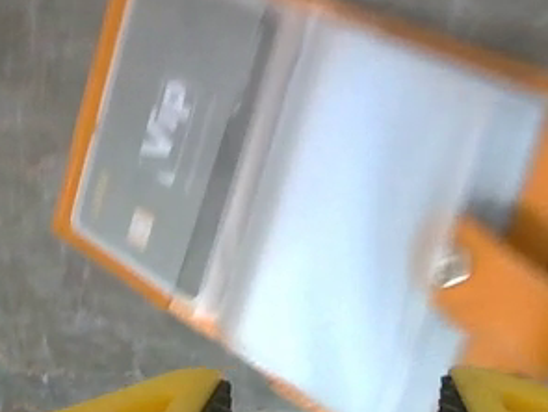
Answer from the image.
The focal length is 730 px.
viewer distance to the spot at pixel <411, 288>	0.170 m.
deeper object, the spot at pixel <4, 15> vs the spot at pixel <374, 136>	The spot at pixel <4, 15>.
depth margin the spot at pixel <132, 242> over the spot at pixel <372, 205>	0.056 m.
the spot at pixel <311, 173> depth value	0.185 m.
